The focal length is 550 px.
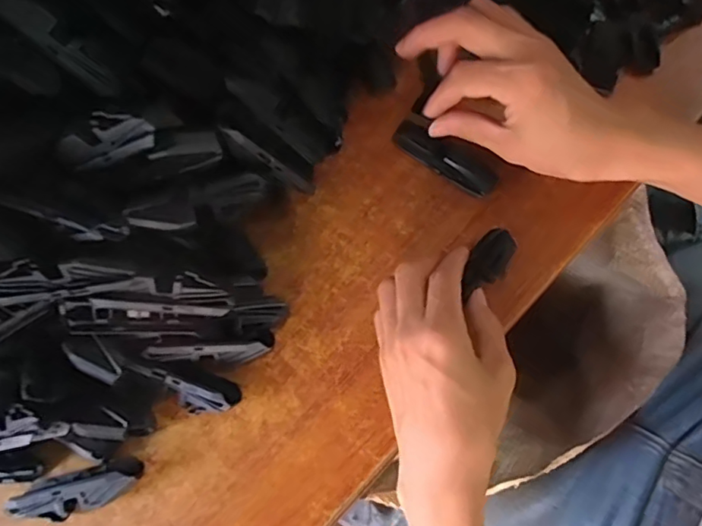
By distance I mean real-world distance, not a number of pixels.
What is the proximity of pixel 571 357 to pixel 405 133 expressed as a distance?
28.4cm

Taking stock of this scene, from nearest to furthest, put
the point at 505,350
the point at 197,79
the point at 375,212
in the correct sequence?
1. the point at 505,350
2. the point at 197,79
3. the point at 375,212

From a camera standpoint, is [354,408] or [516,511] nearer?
[354,408]

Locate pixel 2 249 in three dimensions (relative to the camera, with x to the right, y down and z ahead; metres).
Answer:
(-0.176, -0.007, 0.318)

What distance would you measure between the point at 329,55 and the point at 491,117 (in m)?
0.114

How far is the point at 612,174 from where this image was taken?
29.9 cm

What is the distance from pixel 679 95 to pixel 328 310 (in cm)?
28.6

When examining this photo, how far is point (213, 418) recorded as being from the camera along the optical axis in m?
0.358

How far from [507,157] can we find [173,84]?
7.53 inches

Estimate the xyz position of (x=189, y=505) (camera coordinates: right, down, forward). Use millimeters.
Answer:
(-94, 145, 348)

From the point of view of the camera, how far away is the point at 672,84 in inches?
14.00

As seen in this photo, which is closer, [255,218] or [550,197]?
[550,197]

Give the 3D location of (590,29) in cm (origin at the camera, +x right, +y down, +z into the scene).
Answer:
(16.6, -16.2, 36.2)

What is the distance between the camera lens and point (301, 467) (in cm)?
34.0

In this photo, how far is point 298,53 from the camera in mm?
349

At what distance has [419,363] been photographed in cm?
27.7

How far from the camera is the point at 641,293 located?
1.441ft

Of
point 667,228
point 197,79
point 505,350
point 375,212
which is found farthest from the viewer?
point 667,228

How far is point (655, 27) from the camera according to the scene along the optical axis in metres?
0.359

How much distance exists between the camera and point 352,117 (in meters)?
0.391

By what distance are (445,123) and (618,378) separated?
0.273 m

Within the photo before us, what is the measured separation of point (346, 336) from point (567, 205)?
16.7 cm

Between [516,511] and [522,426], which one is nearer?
[516,511]
